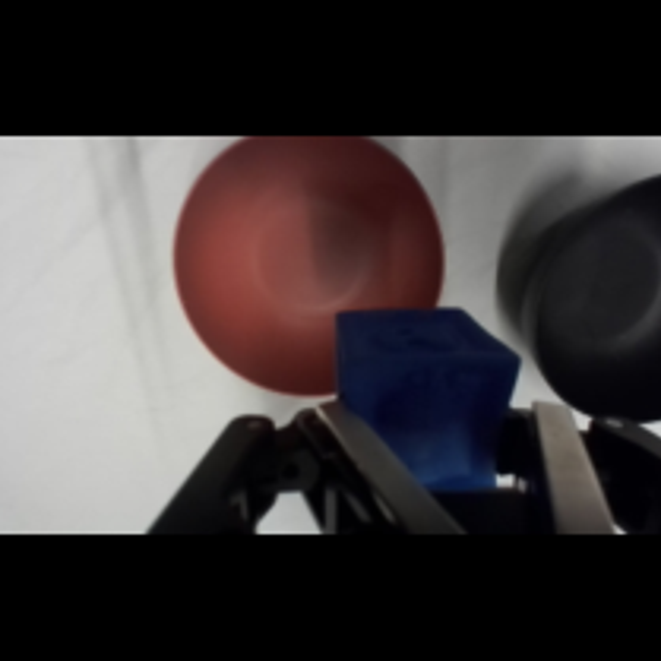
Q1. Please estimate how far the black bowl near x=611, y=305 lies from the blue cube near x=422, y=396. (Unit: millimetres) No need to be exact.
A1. 285

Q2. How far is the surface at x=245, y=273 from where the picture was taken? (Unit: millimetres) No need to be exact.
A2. 295

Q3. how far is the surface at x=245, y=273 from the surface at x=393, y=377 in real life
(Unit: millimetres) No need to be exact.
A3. 207

